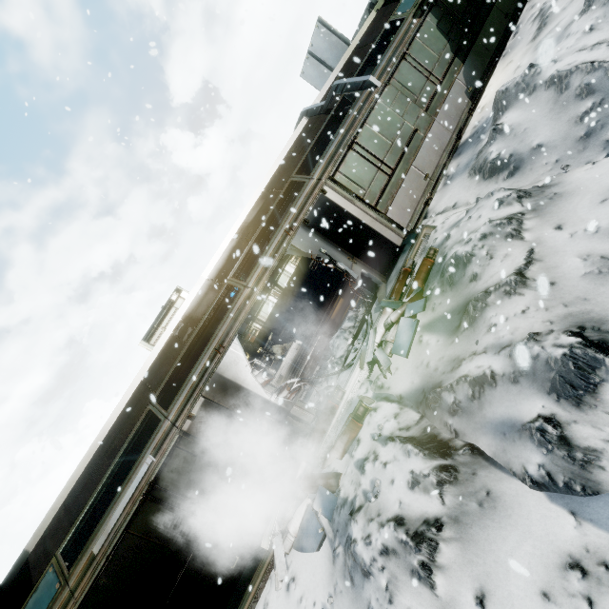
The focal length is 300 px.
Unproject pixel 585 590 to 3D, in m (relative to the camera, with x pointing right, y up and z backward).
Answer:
(2.36, -2.40, -2.56)

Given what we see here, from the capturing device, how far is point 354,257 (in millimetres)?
8039

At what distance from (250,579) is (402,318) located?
20.1ft

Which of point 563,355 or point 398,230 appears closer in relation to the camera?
point 563,355

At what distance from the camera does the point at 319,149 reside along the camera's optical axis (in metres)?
15.5

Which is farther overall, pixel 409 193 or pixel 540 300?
pixel 409 193

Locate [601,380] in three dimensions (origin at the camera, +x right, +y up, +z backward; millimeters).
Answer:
(3170, -806, -3246)

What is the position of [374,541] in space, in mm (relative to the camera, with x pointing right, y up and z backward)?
(857, -2909, -3730)

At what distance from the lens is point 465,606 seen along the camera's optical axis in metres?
3.05

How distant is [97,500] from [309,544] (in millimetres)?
9311

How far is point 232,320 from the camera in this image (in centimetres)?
750

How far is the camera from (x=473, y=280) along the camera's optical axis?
5.24 meters

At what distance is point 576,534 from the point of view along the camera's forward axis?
2881 millimetres

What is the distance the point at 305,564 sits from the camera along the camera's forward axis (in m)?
5.33

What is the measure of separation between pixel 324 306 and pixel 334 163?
7010mm

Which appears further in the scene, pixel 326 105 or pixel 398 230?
pixel 326 105

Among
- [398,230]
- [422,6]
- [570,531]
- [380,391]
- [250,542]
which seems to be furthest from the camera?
[422,6]

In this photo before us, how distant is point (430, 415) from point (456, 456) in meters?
0.92

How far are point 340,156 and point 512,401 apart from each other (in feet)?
23.7

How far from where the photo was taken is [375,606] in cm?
354

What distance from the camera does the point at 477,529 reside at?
3385 mm

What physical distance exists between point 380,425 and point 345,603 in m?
2.40

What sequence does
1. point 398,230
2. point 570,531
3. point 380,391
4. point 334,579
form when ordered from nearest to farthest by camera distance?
point 570,531
point 334,579
point 380,391
point 398,230
